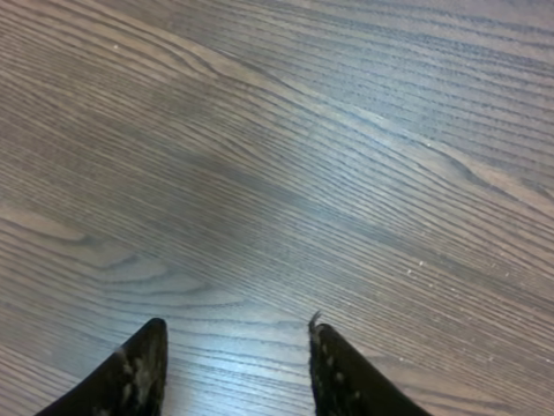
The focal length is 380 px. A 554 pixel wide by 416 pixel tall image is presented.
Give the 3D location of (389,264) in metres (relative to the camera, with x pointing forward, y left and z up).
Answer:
(0.290, -0.084, -0.042)

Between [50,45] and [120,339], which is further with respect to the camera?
[120,339]

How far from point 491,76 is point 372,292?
0.569 ft

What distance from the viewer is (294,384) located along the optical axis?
0.305 meters

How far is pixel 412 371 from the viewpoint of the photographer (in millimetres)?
307

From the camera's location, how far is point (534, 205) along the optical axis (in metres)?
0.286

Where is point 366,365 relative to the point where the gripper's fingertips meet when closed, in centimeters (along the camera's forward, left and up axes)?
(-2.2, -2.6, 0.4)

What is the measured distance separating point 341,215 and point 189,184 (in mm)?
114

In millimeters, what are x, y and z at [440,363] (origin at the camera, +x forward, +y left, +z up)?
(306, -128, -123)

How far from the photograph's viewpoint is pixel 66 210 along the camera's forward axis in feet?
0.895

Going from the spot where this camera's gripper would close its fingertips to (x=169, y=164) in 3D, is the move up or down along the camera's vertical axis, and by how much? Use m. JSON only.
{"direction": "up", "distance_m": 0.066}

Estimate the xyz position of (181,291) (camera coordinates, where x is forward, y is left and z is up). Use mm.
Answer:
(288, 75, -65)

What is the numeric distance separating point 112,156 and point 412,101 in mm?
219

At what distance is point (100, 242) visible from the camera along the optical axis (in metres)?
0.278

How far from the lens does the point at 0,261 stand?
0.277m

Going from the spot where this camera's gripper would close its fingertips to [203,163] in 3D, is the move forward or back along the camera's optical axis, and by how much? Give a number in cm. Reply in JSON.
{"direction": "forward", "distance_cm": 17.7}

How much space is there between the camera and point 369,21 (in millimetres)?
260

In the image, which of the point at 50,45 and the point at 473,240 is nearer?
the point at 50,45

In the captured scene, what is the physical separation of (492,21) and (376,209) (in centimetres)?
14.6

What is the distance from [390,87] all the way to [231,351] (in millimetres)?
232

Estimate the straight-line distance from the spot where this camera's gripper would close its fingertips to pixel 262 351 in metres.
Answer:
0.220

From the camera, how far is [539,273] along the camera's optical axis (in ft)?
0.970

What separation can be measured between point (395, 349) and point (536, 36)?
243 mm

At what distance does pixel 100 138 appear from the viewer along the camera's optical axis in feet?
0.869

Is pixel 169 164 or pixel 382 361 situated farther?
pixel 382 361
